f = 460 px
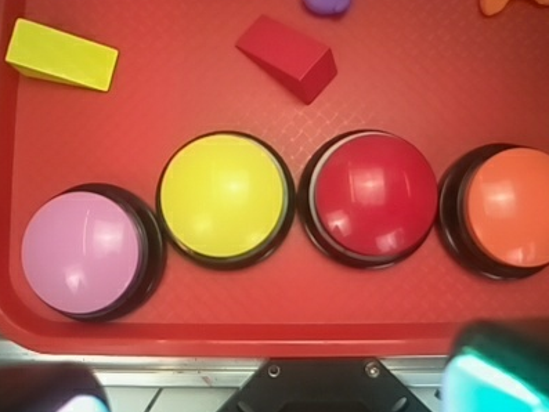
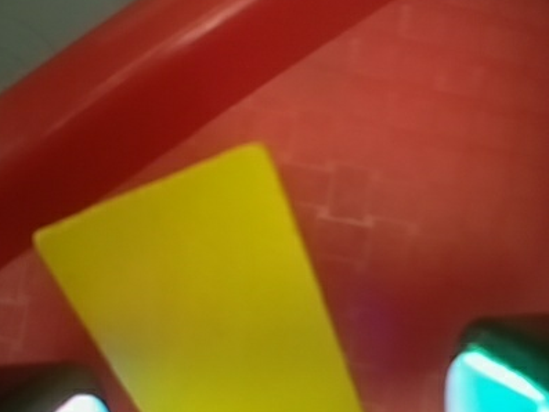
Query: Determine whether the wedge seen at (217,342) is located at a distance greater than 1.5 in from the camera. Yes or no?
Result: yes
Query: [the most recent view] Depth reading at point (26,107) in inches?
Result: 3 in
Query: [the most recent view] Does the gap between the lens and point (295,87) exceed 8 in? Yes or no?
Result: no
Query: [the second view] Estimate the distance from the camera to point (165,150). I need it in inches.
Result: 3 in
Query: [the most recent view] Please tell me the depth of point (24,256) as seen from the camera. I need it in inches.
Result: 3 in
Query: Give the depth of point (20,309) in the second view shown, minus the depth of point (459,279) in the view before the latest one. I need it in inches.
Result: -8 in
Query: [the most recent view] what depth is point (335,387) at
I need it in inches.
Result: 3 in
